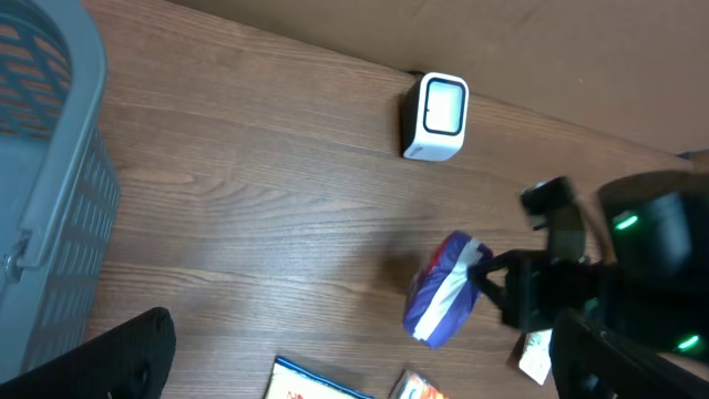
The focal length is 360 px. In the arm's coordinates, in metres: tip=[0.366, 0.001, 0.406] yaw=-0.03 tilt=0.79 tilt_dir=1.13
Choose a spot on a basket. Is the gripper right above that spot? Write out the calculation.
Basket: at (60, 190)
Spot straight below the gripper: (236, 298)
Offset right in the image ≈ -0.119 m
Offset up in the image ≈ 0.062 m
Image right, in the arm's axes = (cos(yaw), sin(yaw)) = (cos(-0.03), sin(-0.03)) = (1.000, -0.030)
Image up, in the arm's axes = (-sin(yaw), cos(yaw)) = (0.030, 1.000)
Move = offset right * image right + offset up * image up = -0.119 * (1.000, -0.030) + 0.062 * (0.030, 1.000) = (-0.117, 0.066) m
Goal = tip + move = (0.366, 0.001) + (-0.117, 0.066) = (0.249, 0.067) m
Length of the move = sqrt((-0.117)^2 + 0.066^2) = 0.134 m
Lined up (within 0.02 m)? 0.134 >= 0.02, so no
